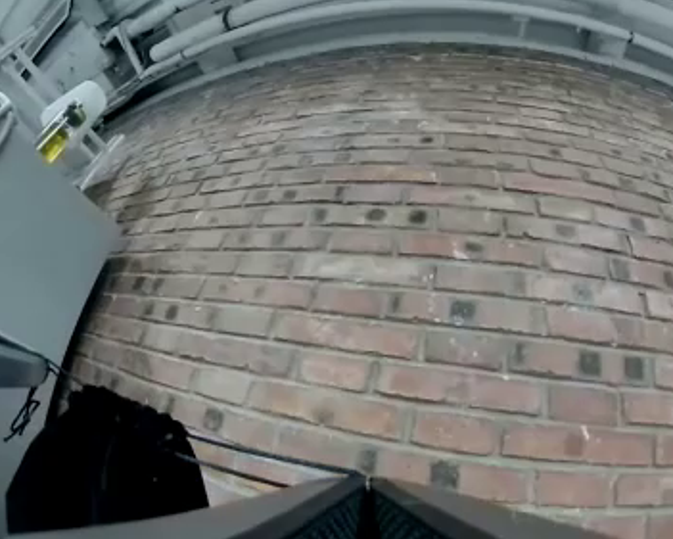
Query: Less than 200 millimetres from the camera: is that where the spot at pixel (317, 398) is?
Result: No.
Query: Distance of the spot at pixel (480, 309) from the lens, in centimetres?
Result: Roughly 39.0 centimetres.
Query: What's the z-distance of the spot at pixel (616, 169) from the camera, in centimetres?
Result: Estimated at 46.9 centimetres.
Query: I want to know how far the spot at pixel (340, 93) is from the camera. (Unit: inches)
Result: The depth is 33.5 inches.
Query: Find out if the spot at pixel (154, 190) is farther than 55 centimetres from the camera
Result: Yes.
